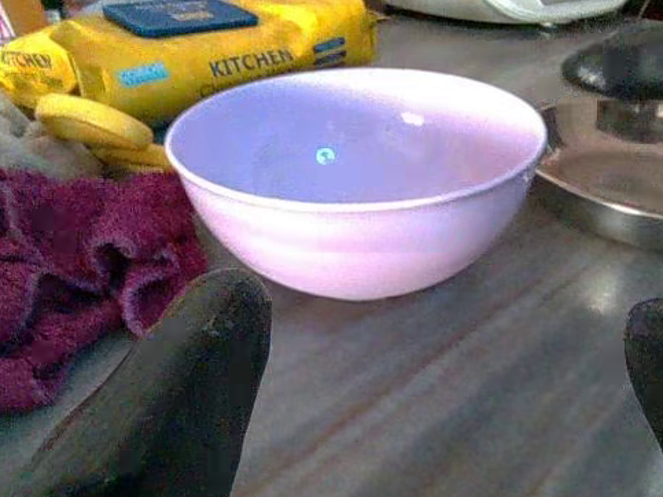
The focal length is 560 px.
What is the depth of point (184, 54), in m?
0.334
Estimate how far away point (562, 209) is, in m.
0.264
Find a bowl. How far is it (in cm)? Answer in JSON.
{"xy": [356, 172], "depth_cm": 25.8}
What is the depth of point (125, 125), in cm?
23.5
